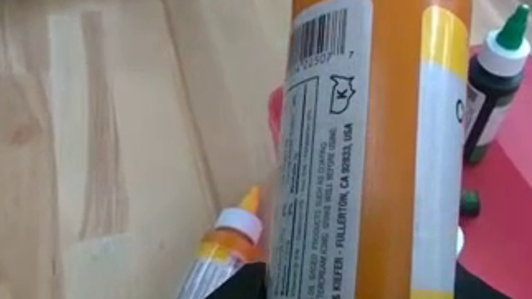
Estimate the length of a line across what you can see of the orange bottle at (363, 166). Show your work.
Real size ≈ 3.0 cm
Edge pixels: (282, 163), (460, 171)
Size in the image = √((460 - 282)² + (171 - 163)²) = 178 px
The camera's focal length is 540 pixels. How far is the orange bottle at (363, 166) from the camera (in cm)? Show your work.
Depth = focal length × real size / size in the image = 540 × 3.0 / 178 = 9.1 cm
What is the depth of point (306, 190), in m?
0.087
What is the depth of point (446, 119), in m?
0.088
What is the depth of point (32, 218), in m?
0.340
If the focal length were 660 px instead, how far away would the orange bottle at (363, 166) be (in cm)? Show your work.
Depth = focal length × real size / size in the image = 660 × 3.0 / 178 = 11.1 cm
